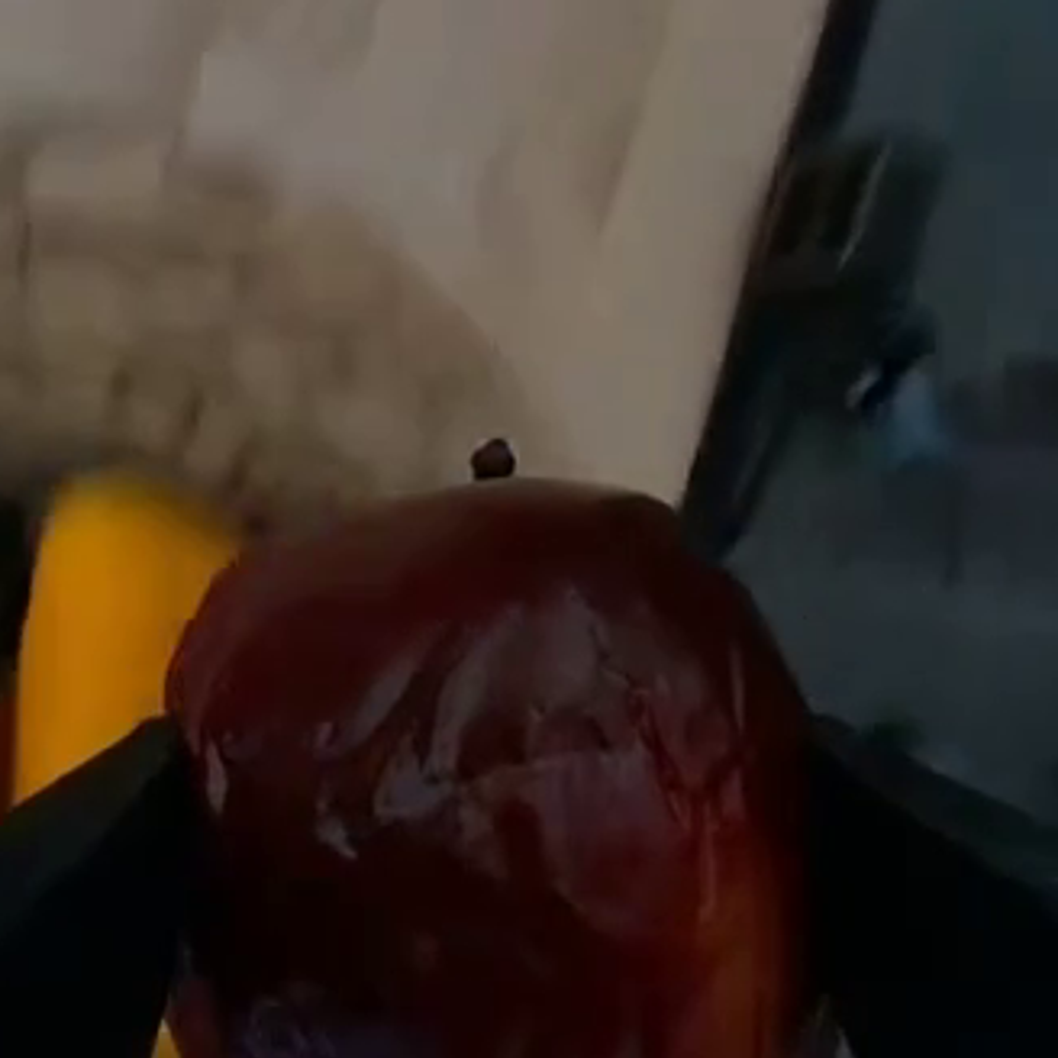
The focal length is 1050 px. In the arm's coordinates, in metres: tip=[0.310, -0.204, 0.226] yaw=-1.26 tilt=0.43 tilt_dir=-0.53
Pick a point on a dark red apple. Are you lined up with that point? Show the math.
Dark red apple: at (488, 811)
Spot straight below the gripper: (494, 772)
Error right in the picture ≈ -0.010 m
Error up in the picture ≈ 0.003 m
Picture right, in the arm's axes = (cos(yaw), sin(yaw)) = (cos(-1.26), sin(-1.26)) = (0.306, -0.952)
Picture up, in the arm's axes = (-sin(yaw), cos(yaw)) = (0.952, 0.306)
Move = error right · picture right + error up · picture up = -0.010 · (0.306, -0.952) + 0.003 · (0.952, 0.306) = (0.000, 0.010) m
Goal = tip + move = (0.310, -0.204) + (0.000, 0.010) = (0.310, -0.194) m
Length of the move = √(0.000² + 0.010²) = 0.010 m
Lined up (within 0.02 m)? 0.010 < 0.02, so yes
